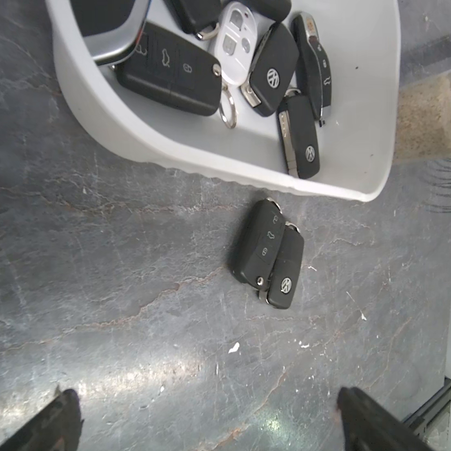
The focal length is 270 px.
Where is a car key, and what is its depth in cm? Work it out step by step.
Location: (169, 71)
Endpoints: (159, 102), (188, 41)
Size in pixels = √((188 − 159)² + (102 − 41)²) = 68 px
Actual size ≈ 3.7 cm
Depth = focal length × actual size / size in pixels = 270 × 3.7 / 68 = 14.7 cm
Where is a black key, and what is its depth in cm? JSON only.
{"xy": [295, 112], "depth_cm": 22.2}
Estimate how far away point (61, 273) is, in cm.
14.3
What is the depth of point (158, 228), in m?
0.174
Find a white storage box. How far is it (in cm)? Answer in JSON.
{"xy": [145, 131], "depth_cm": 9.7}
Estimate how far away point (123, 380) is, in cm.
16.6
